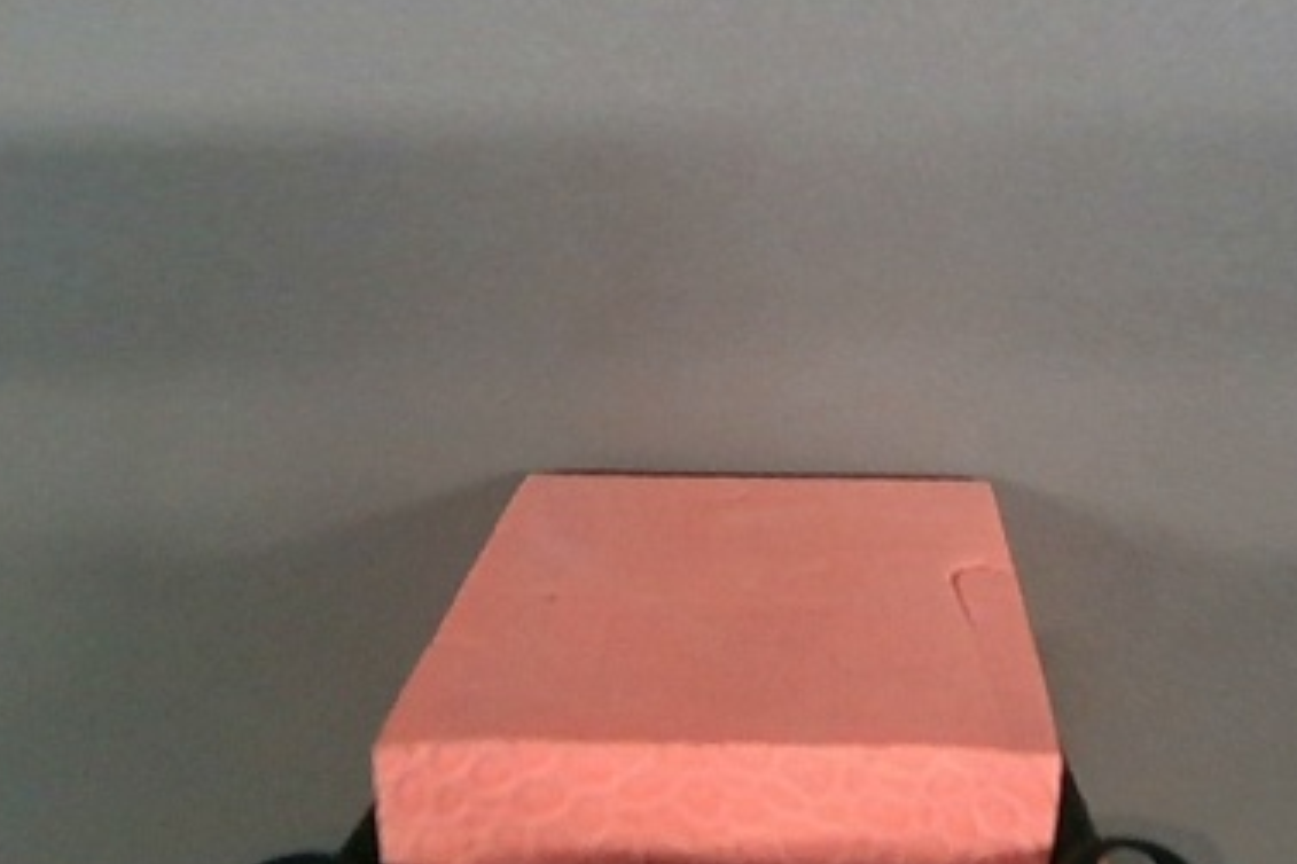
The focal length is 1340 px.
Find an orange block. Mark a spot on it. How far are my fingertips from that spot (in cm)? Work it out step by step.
Where the fingertips would meet: pixel (746, 738), depth ≈ 16.4 cm
Orange block: pixel (724, 765), depth ≈ 11.4 cm
Forward = object depth − fingertip depth = 11.4 − 16.4 = -5.0 cm
Right of the fingertips ≈ 0.1 cm
Down from the fingertips ≈ -1.6 cm
Straight-line distance = √(forward² + right² + down²) = √((-5.0)² + 0.1² + (-1.6)²) = 5.3 cm
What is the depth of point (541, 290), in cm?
16.8
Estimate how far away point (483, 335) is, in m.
0.169
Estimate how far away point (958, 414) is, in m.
0.172
